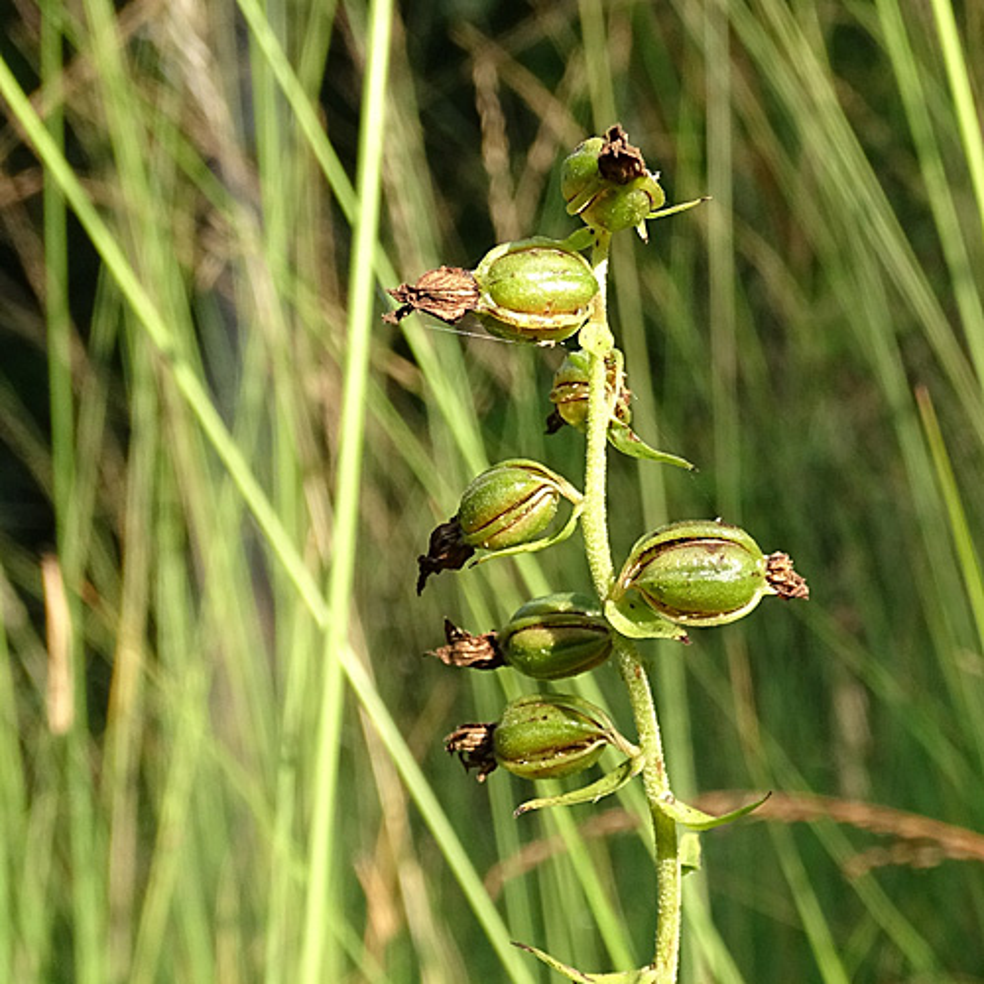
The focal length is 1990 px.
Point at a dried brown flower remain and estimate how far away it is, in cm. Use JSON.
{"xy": [437, 296], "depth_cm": 17.9}
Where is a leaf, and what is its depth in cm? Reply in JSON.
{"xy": [589, 790], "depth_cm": 16.5}
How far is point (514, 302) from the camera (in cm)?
17.4
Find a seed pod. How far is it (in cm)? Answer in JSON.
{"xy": [705, 573], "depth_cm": 17.0}
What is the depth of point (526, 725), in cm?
17.8
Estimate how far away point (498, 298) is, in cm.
17.6
